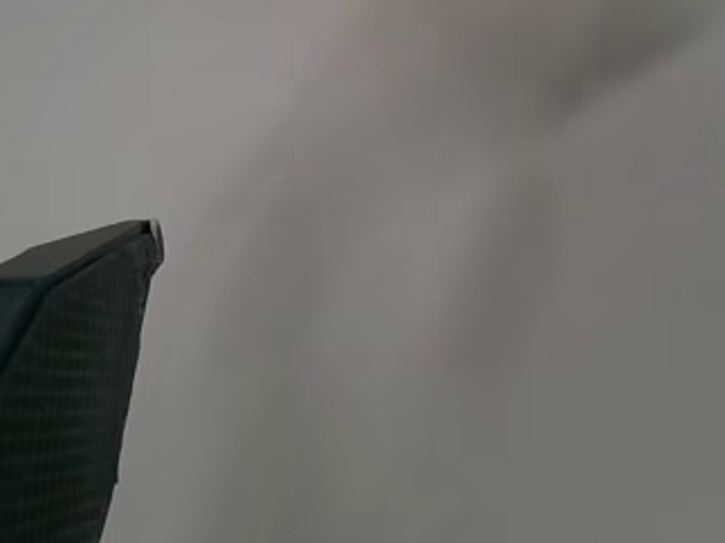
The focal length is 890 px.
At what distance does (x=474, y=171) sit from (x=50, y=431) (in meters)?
0.10

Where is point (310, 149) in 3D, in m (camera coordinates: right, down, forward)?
(-0.010, -0.023, 0.166)

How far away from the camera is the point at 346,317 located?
14.5 cm

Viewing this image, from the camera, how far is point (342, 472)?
13.0 centimetres

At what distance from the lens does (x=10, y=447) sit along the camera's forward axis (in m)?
0.07

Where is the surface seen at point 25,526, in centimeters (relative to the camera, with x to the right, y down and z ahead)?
(-2.5, 1.9, 7.0)

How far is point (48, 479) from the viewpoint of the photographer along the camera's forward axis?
7.4 cm

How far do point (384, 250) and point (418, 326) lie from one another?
0.052 ft

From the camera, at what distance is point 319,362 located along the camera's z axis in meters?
0.14

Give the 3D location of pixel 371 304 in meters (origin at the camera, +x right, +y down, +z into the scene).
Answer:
(0.002, 0.005, 0.146)

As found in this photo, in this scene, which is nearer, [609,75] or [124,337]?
[124,337]

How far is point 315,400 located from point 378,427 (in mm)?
11

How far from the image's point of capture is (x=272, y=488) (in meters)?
0.13

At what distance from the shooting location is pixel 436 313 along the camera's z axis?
0.14 metres

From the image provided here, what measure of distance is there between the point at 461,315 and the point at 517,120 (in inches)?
1.70

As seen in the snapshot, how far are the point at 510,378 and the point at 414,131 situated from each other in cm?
5.3

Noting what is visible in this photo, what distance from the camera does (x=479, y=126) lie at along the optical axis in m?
0.16

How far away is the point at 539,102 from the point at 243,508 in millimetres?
91

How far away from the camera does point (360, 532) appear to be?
12.4 cm
